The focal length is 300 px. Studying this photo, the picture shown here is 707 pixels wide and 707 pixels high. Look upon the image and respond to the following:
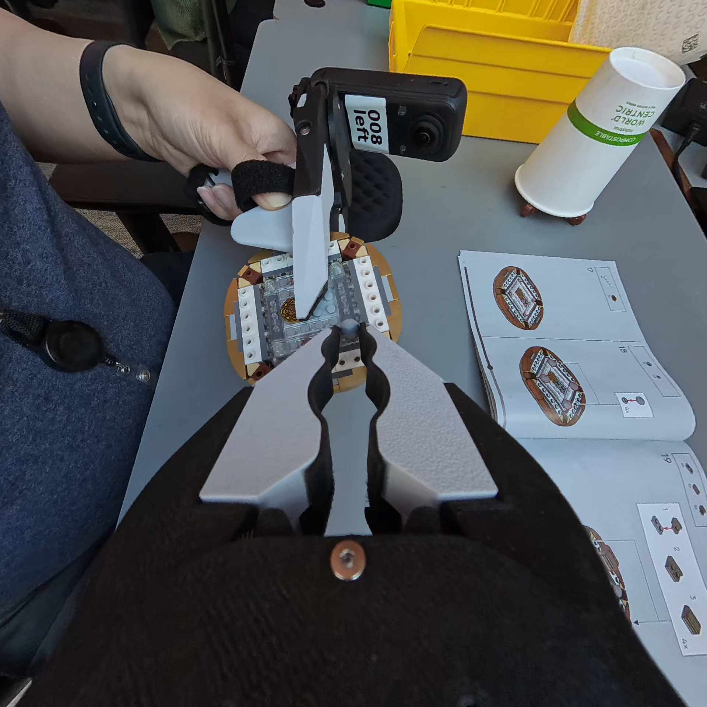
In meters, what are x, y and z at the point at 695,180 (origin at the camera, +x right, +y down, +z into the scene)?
(0.460, -0.233, 0.399)

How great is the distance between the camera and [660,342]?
29.4 centimetres

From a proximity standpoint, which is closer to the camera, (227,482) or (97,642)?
(97,642)

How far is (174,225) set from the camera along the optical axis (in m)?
1.083

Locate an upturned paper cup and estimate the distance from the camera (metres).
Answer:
[589,134], 0.266 metres

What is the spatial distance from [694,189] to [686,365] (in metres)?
0.282

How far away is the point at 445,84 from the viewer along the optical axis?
0.184 metres

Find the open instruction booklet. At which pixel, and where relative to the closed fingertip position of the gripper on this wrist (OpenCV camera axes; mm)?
(573, 344), offset (210, 5, 127)

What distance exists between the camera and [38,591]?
23.7 cm

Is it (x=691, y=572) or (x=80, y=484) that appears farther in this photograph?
(x=691, y=572)

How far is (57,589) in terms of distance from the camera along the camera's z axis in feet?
0.791

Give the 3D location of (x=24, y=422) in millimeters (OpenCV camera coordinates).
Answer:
(-184, 39, 166)

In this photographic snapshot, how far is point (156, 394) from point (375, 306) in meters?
0.189

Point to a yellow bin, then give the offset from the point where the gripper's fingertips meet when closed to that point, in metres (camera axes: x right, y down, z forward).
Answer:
(478, 76), offset (0.137, -0.288, 0.169)

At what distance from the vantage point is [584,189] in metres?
0.300

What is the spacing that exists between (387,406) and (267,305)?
0.110 m

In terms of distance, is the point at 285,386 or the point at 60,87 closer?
the point at 285,386

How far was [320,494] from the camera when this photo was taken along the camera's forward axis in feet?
0.258

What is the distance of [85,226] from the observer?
23.7cm

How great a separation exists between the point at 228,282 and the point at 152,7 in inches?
41.25
